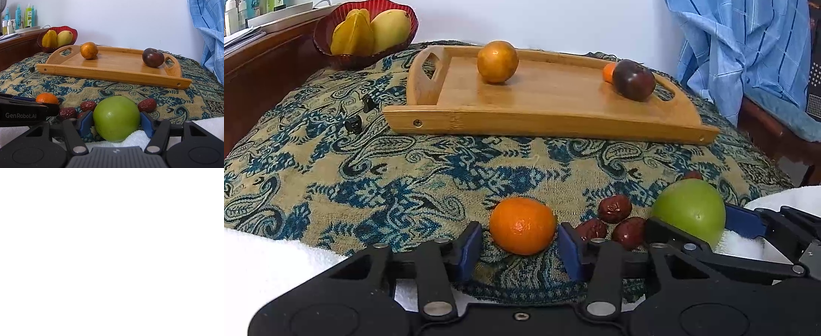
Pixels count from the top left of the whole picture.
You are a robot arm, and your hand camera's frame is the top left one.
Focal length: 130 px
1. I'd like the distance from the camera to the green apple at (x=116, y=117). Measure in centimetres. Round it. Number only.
11
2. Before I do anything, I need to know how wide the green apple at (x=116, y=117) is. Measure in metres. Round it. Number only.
0.05
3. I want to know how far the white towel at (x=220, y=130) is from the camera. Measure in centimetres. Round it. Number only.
12
